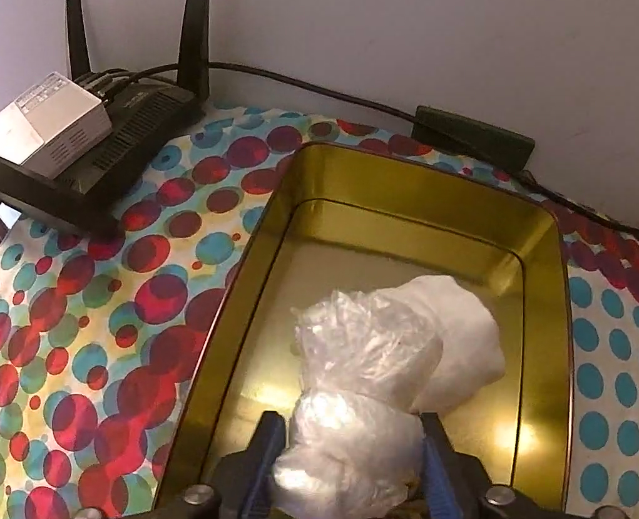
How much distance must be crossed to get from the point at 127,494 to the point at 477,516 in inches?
6.73

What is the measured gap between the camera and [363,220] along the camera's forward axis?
24.0 centimetres

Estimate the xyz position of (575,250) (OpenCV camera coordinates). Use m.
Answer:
(0.192, -0.013, 0.245)

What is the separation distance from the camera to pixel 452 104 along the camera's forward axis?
0.277m

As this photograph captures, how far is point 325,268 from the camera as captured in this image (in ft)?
0.724

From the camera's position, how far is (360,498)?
8.6cm

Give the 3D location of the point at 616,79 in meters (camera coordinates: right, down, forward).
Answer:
(0.211, -0.145, 0.197)

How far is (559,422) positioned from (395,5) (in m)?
0.273

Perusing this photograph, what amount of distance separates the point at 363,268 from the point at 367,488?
0.146 metres

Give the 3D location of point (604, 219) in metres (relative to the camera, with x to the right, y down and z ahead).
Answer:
(0.241, -0.044, 0.263)

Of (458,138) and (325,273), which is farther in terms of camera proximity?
(458,138)

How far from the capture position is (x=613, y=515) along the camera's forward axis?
4.9 centimetres

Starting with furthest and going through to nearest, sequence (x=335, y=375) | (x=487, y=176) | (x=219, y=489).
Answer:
1. (x=487, y=176)
2. (x=335, y=375)
3. (x=219, y=489)

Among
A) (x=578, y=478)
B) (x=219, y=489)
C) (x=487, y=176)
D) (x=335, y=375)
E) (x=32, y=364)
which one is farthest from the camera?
(x=487, y=176)

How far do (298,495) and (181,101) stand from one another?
11.42 inches

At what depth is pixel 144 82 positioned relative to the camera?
279 millimetres

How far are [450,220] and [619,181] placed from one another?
190mm

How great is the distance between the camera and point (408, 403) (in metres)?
0.102

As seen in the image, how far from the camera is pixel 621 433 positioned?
0.549 ft

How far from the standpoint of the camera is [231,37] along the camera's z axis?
0.911 ft

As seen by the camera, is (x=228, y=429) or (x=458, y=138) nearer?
(x=228, y=429)

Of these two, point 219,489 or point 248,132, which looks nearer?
point 219,489

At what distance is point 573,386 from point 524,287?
0.304 ft
